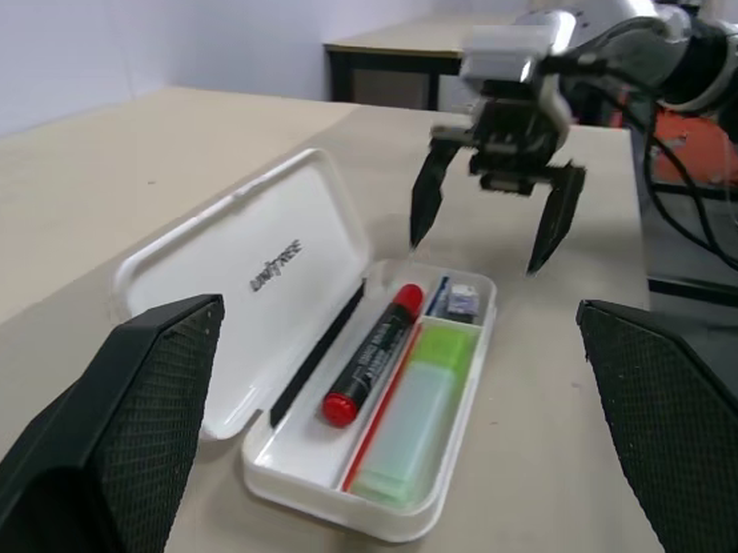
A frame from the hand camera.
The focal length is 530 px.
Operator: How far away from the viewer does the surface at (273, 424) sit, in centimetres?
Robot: roughly 23.5 cm
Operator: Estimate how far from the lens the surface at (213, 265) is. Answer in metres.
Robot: roughly 0.227 m
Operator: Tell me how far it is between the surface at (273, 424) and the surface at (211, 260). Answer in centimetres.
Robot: roughly 7.8 cm
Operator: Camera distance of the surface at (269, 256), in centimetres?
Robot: roughly 26.2 cm
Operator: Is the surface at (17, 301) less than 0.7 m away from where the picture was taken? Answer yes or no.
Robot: yes
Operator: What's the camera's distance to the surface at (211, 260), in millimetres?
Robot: roughly 226 mm
